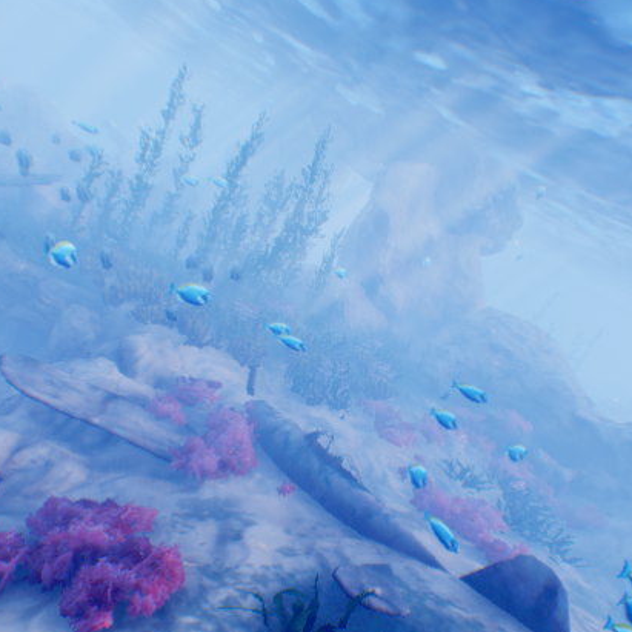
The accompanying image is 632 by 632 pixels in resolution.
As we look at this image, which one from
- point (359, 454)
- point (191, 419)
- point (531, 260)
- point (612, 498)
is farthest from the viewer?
point (531, 260)

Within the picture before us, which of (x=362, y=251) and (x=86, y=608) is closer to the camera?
(x=86, y=608)

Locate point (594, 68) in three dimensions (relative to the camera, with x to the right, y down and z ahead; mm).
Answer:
(7788, -6806, 13845)

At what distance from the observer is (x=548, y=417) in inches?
793

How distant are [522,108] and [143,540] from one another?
1971 centimetres

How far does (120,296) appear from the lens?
54.0 feet

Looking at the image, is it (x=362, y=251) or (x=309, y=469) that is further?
(x=362, y=251)

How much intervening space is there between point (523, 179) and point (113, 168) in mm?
25065

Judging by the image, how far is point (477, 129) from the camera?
2452cm

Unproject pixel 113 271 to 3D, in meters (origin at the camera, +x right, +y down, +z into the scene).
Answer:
(-7.26, -1.49, 18.62)

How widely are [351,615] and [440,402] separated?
53.2 ft

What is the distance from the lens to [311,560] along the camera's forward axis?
722cm

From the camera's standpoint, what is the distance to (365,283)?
2676cm

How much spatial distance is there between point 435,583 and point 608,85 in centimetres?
1447

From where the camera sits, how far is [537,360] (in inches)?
923

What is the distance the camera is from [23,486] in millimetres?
8735

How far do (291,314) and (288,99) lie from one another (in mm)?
25269

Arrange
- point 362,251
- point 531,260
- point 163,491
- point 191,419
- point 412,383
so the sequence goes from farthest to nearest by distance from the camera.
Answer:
point 531,260 → point 362,251 → point 412,383 → point 191,419 → point 163,491

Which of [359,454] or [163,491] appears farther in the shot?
[359,454]

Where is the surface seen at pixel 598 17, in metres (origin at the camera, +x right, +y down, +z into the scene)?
(6.65, -6.89, 11.73)

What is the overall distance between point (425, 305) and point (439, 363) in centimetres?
582

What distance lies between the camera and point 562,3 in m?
12.0

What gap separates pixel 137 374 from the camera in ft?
44.4
